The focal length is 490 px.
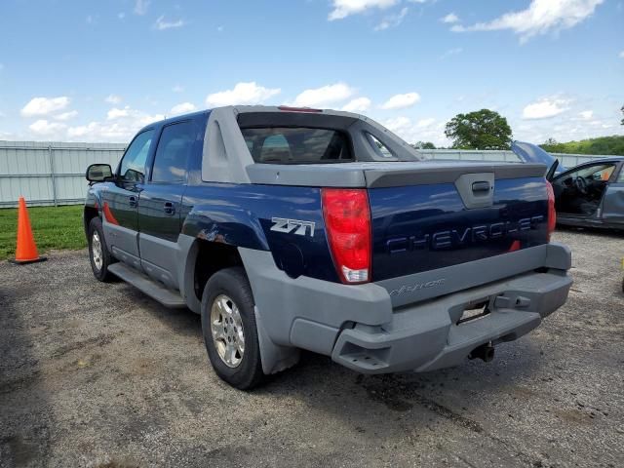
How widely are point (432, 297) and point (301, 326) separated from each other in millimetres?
752

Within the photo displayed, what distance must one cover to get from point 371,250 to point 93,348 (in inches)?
112

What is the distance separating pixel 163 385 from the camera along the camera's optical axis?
11.2ft

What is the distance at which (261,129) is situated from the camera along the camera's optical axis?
3854mm

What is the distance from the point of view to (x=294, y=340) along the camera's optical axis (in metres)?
2.71

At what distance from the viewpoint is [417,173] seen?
2580 mm

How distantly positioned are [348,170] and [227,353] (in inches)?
65.4

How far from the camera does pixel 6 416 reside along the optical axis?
9.84 feet

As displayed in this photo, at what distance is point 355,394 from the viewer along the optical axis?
3232 millimetres

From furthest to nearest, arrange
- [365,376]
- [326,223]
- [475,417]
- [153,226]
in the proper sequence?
[153,226], [365,376], [475,417], [326,223]

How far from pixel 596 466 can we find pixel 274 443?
65.1 inches

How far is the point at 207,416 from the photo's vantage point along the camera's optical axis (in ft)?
9.77

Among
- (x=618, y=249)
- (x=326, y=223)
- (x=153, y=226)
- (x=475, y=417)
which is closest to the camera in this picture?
(x=326, y=223)

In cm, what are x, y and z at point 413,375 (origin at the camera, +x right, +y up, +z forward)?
(73, -102, 351)

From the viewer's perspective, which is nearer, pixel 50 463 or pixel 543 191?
pixel 50 463

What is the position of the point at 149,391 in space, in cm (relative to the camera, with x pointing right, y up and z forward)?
(-110, -107, 332)

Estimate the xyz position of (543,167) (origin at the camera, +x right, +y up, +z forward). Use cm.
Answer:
(157, 45, 331)

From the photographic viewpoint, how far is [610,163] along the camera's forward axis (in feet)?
30.1

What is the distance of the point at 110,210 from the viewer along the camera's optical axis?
17.4 feet

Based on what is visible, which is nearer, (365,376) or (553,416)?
(553,416)

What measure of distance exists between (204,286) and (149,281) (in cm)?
113

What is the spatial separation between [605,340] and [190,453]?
353 cm

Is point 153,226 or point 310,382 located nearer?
point 310,382
